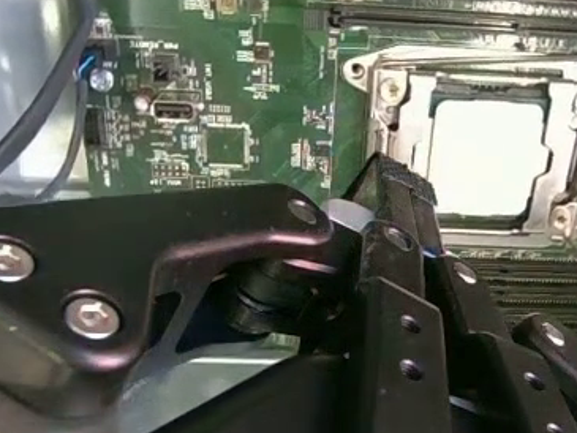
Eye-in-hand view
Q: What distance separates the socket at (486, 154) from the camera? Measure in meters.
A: Approximately 0.221 meters
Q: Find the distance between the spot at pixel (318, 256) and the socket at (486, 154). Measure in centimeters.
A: Approximately 12.8 centimeters
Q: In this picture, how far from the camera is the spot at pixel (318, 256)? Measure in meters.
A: Approximately 0.115 meters
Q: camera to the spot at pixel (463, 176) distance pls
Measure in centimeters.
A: Approximately 22.5 centimeters
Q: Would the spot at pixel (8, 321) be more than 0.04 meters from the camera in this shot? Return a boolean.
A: True
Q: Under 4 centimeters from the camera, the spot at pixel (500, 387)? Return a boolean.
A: False
